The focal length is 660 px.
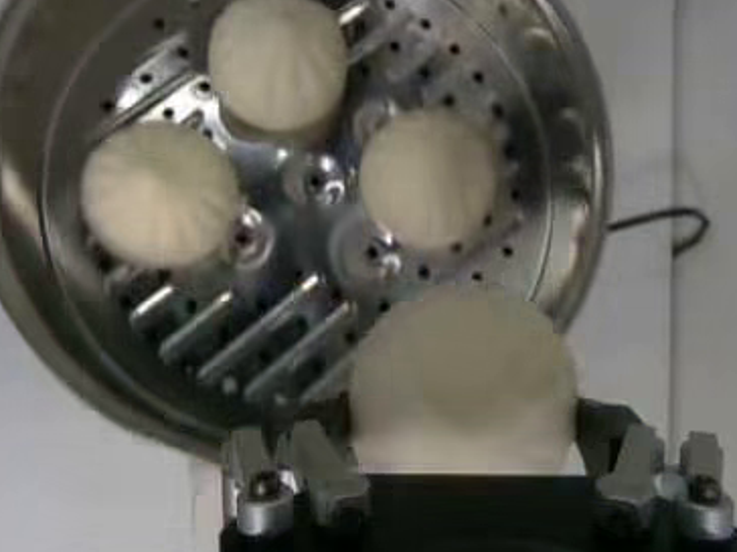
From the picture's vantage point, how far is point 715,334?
495mm

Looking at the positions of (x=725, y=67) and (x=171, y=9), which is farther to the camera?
(x=725, y=67)

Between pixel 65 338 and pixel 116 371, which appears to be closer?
pixel 65 338

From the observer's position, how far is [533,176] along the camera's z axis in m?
0.389

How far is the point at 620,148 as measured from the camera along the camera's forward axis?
56.4 centimetres

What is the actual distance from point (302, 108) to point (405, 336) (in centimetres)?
17.7

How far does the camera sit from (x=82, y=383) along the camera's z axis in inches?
11.35

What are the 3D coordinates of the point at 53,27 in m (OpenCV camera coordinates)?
(-0.156, -0.124, 0.340)

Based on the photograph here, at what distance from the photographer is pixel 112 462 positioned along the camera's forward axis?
1.613 ft

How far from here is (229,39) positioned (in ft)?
1.146

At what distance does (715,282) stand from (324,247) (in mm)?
323

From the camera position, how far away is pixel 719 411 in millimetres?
481

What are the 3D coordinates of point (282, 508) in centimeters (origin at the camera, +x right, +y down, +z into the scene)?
(-1.8, 5.1, 14.8)

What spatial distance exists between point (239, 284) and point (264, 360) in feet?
0.145

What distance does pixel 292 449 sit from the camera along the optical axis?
174mm

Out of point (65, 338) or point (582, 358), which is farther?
point (582, 358)

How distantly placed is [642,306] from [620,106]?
181mm
